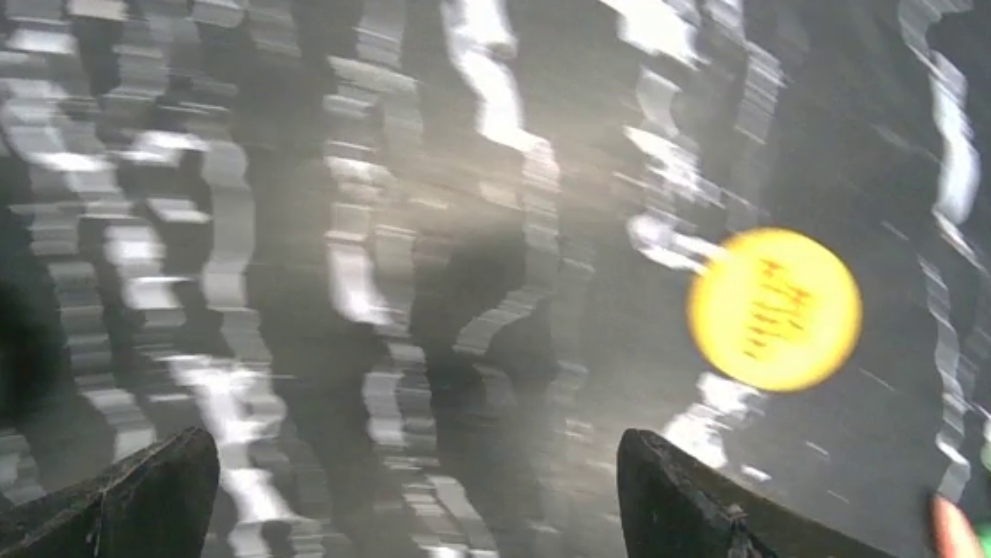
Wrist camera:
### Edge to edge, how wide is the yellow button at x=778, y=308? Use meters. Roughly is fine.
0.06 meters

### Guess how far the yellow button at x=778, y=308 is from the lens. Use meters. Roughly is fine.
0.25 meters

